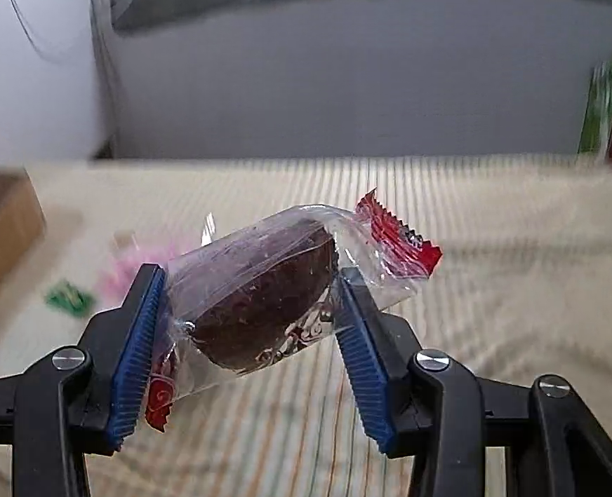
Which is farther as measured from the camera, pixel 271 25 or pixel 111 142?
pixel 111 142

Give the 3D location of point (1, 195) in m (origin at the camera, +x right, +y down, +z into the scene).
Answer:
(-0.310, -0.043, 0.364)

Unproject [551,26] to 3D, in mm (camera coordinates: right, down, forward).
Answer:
(533, -422, 708)

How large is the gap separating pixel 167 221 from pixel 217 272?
0.304 meters

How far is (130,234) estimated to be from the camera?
1.228 ft

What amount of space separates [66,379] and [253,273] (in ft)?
0.167

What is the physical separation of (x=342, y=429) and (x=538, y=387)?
16.8cm

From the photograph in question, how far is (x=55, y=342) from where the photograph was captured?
267 mm

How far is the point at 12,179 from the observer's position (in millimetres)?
351

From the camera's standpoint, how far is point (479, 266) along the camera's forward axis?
0.324m

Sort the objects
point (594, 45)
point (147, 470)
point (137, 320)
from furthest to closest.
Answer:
point (594, 45) → point (147, 470) → point (137, 320)

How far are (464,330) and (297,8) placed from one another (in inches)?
27.06

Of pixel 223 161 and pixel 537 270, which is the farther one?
pixel 223 161

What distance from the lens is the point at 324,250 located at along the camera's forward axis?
10.9 centimetres

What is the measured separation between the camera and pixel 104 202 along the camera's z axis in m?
0.419

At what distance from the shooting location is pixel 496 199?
1.285 feet

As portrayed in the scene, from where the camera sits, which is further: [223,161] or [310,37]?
[223,161]

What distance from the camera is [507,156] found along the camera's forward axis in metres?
0.900

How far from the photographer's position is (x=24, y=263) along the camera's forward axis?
0.336m

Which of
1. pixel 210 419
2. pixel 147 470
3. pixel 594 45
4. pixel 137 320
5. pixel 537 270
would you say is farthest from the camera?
pixel 594 45

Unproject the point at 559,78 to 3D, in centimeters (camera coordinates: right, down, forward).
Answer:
(57.0, -33.2, 77.7)

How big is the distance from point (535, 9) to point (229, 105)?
26.81 inches

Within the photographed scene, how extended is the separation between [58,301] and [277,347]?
0.266 m
